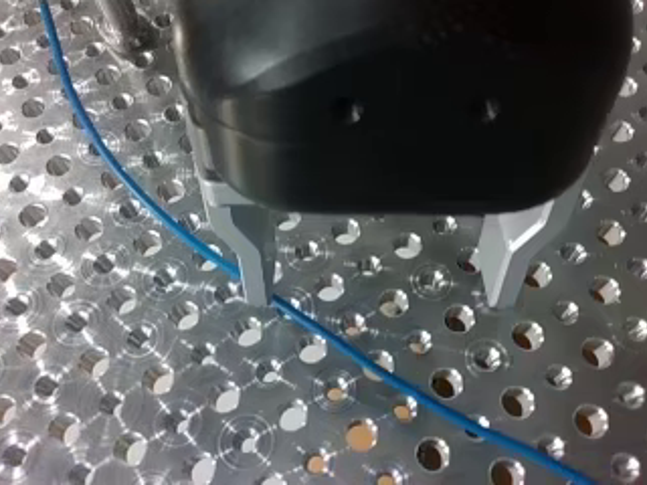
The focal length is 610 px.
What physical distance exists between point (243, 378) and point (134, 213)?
6.8 cm

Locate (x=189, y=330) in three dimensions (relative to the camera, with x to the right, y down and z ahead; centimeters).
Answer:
(-4.1, 2.7, 18.5)

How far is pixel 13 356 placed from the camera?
0.604 ft

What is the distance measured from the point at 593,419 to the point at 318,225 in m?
0.099

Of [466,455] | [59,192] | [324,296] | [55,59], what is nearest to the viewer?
[466,455]

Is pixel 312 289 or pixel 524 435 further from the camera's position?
pixel 312 289

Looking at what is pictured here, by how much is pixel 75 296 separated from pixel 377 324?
0.094 metres

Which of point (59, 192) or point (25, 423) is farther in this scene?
point (59, 192)

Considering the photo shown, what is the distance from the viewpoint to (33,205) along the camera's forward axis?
0.207 metres

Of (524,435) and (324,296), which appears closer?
(524,435)

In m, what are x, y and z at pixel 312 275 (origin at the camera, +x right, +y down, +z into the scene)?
(-0.003, 0.010, 0.192)

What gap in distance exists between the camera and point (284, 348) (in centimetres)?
18.2

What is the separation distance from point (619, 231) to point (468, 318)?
0.058 meters

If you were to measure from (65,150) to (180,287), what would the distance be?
69 mm

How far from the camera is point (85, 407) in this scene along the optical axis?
17.7 centimetres

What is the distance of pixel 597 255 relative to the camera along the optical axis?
19.1 centimetres

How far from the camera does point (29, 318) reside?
189 millimetres

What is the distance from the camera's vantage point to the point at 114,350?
0.184m

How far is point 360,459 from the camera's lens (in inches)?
6.57

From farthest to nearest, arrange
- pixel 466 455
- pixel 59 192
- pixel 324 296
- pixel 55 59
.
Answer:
pixel 55 59
pixel 59 192
pixel 324 296
pixel 466 455

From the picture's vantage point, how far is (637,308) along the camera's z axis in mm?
183

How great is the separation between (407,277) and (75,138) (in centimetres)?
12.5

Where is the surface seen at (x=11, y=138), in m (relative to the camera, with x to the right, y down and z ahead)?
(-0.110, -0.036, 0.220)
